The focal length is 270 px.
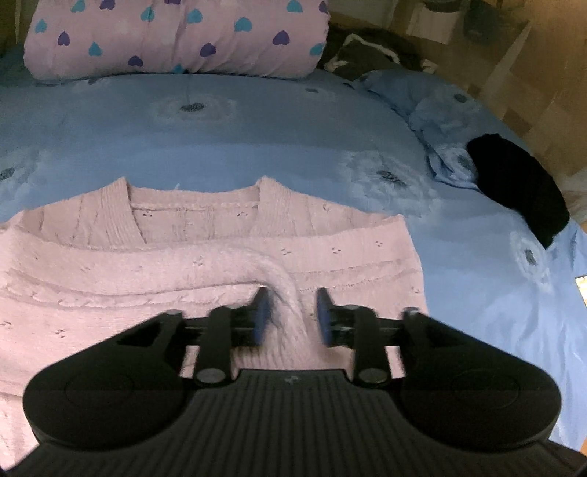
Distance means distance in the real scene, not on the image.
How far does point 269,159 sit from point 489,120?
70.0 cm

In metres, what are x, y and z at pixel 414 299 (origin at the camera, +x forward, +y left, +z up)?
(0.221, -0.106, -0.061)

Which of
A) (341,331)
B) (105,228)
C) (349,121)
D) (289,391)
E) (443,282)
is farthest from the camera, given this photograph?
(349,121)

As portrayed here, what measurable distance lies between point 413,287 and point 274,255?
13.0 cm

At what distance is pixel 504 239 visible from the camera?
0.372 m

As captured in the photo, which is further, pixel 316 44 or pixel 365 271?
pixel 316 44

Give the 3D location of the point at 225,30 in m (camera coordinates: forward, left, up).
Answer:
(0.508, 0.165, 0.474)

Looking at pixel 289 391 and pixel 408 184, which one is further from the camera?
pixel 408 184

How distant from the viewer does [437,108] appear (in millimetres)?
631

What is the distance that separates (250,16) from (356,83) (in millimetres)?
470

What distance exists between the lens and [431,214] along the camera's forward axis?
1.190 feet

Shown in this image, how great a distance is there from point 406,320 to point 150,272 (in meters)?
0.167

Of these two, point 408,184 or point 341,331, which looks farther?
point 408,184

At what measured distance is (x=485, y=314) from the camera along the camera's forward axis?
252mm

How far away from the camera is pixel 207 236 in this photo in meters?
0.245

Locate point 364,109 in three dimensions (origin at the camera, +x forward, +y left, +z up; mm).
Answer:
(655, -184, 318)

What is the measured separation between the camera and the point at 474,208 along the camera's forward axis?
41.2cm

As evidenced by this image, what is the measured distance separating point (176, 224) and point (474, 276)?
0.353m

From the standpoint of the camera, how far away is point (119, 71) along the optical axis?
51.2 cm

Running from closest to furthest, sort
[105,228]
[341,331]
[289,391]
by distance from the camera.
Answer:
[289,391], [341,331], [105,228]

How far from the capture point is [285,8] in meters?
0.511

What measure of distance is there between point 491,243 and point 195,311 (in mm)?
422

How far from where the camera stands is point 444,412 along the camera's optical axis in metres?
0.042
